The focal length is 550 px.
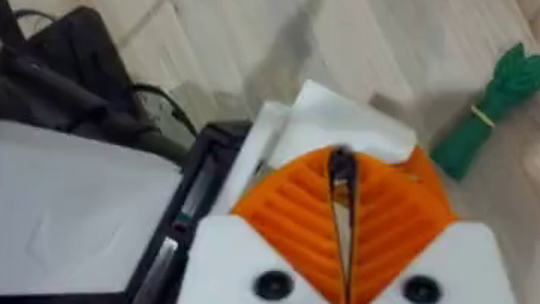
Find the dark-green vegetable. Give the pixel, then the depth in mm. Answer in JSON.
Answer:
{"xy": [485, 117], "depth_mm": 348}

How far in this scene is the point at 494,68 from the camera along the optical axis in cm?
36.5

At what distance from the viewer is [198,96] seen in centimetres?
43.7

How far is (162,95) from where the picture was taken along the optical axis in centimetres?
44.6

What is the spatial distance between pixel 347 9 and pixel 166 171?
0.230 metres

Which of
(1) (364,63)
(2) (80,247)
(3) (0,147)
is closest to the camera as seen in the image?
(3) (0,147)

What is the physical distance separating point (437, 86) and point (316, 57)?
0.092 meters

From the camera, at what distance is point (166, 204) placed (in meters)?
0.223

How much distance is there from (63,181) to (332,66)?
0.827 feet

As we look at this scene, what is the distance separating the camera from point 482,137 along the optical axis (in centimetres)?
35.4

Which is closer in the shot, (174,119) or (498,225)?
(498,225)

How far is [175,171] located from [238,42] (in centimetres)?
22.1

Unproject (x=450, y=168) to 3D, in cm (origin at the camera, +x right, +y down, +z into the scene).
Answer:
(12.3, 1.1, 36.2)

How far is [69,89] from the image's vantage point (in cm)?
26.1

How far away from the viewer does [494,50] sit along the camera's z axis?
0.365m

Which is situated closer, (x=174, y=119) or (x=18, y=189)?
(x=18, y=189)

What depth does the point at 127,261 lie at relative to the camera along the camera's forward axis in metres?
0.220

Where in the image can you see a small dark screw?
(341, 172)

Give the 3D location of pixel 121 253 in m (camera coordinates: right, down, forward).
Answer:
(-0.056, 0.039, 0.217)
